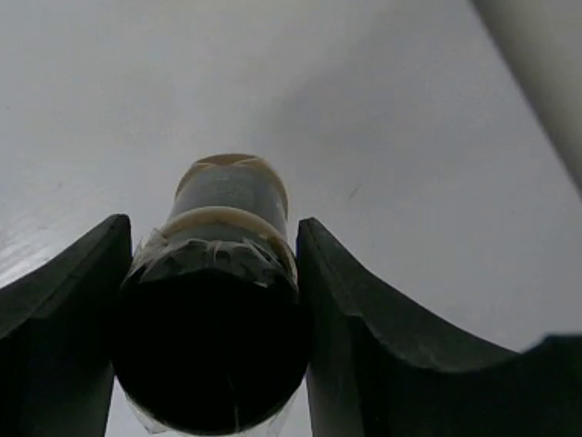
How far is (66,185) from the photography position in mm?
296

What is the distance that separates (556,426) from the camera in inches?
1.47

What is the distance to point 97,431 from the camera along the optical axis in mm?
118

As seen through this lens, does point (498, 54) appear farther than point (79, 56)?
Yes

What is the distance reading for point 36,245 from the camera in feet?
0.971

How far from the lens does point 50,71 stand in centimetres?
28.9

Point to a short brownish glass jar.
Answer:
[210,351]

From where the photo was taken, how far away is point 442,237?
1.119 ft

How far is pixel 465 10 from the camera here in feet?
1.089

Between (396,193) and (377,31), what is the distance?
0.288 feet

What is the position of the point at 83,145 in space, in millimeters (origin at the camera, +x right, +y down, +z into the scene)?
(-105, -37, 296)

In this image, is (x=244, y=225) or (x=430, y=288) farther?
(x=430, y=288)

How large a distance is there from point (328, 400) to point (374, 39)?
0.853ft

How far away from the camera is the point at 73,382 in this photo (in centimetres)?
9.8

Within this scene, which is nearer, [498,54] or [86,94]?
[86,94]

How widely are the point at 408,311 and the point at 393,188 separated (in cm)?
24.5

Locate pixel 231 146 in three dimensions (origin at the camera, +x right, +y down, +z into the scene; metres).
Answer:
(-0.031, -0.037, 0.312)

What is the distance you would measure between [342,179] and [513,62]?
0.123 meters
